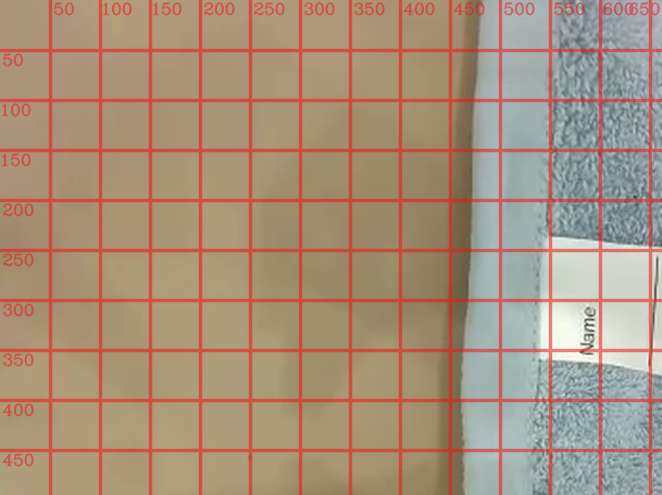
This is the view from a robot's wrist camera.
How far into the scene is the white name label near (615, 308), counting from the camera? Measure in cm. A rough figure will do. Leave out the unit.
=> 16
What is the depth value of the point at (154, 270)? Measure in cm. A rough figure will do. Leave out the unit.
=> 17
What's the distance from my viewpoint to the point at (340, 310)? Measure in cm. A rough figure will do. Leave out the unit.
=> 16
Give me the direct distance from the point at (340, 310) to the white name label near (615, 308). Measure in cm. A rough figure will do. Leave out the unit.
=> 7
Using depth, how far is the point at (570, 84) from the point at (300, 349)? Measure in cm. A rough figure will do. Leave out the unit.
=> 9
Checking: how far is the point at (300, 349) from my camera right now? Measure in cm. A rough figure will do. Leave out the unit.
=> 17
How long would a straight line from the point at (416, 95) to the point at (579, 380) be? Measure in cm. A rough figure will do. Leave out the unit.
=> 8
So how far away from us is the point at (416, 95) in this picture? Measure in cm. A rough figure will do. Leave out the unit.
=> 16
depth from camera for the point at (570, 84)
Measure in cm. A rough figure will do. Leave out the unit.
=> 15
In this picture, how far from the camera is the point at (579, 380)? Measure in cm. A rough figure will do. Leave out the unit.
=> 16
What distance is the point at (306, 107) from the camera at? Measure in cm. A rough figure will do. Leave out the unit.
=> 16
